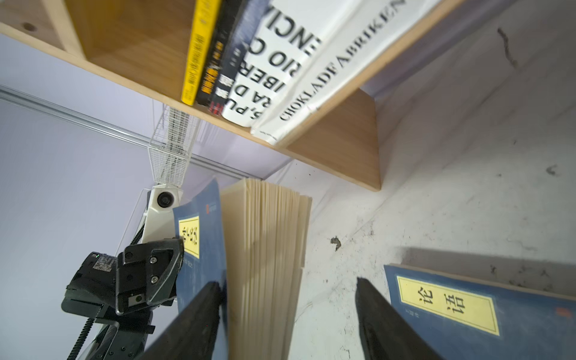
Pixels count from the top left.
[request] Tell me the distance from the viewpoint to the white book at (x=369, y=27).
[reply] 13 cm
